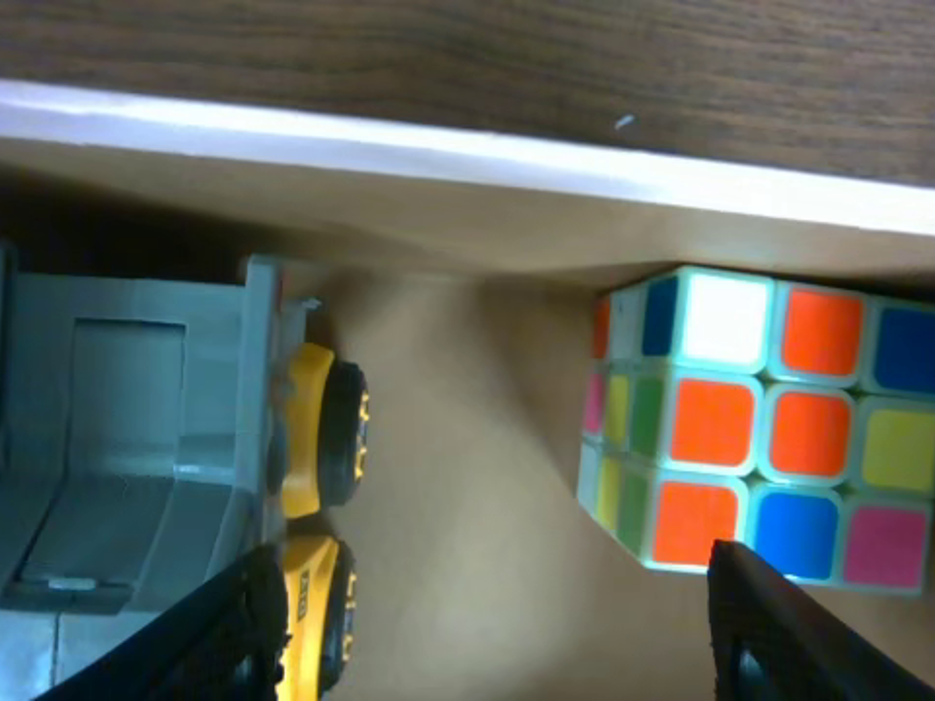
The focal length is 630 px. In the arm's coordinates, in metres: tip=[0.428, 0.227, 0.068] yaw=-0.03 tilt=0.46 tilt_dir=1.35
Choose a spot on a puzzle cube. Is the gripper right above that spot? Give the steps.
Puzzle cube: at (885, 546)
Where the gripper would land: (453, 485)
Offset right in the picture ≈ 0.079 m
Offset up in the picture ≈ -0.001 m
Picture right, in the arm's axes = (cos(yaw), sin(yaw)) = (cos(-0.03), sin(-0.03)) = (1.000, -0.030)
Picture up, in the arm's axes = (-sin(yaw), cos(yaw)) = (0.030, 1.000)
Move = offset right · picture right + offset up · picture up = 0.079 · (1.000, -0.030) + (-0.001) · (0.030, 1.000) = (0.079, -0.003) m
New position = tip + move = (0.428, 0.227) + (0.079, -0.003) = (0.507, 0.224) m
Length of the move = √(0.079² + (-0.003)²) = 0.079 m
Lined up (within 0.02 m)? 0.079 ≥ 0.02, so no
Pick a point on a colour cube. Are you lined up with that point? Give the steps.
Colour cube: at (768, 396)
Where the gripper would land: (453, 485)
Offset right in the picture ≈ 0.055 m
Offset up in the picture ≈ 0.028 m
Picture right, in the arm's axes = (cos(yaw), sin(yaw)) = (cos(-0.03), sin(-0.03)) = (1.000, -0.030)
Picture up, in the arm's axes = (-sin(yaw), cos(yaw)) = (0.030, 1.000)
Move = offset right · picture right + offset up · picture up = 0.055 · (1.000, -0.030) + 0.028 · (0.030, 1.000) = (0.056, 0.026) m
New position = tip + move = (0.428, 0.227) + (0.056, 0.026) = (0.484, 0.253) m
Length of the move = √(0.056² + 0.026²) = 0.062 m
Lined up (within 0.02 m)? 0.062 ≥ 0.02, so no
